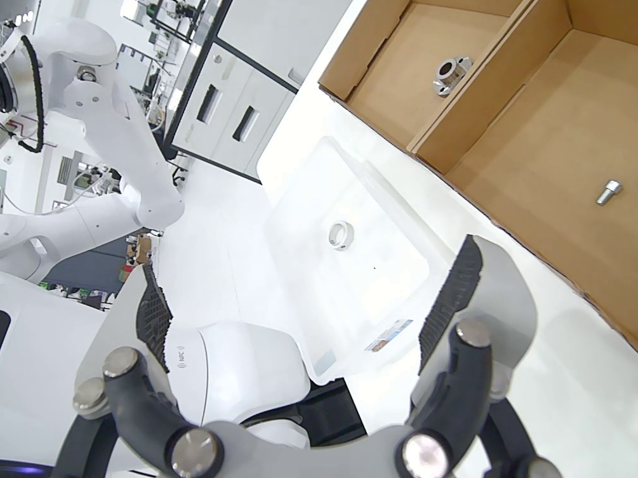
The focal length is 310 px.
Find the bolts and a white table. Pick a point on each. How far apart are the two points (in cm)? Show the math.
Bolts: at (607, 192), depth ≈ 24.0 cm
White table: at (556, 369), depth ≈ 24.7 cm
Difference in the image plane ≈ 15.9 cm
Depth difference = 24.7 - 24.0 = 0.7 cm
Total distance = √(difference in the image plane² + depth difference²) = √(15.9² + 0.7²) = 15.9 cm
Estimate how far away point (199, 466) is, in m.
0.05
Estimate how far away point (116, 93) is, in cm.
39.6
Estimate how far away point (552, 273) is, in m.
0.27
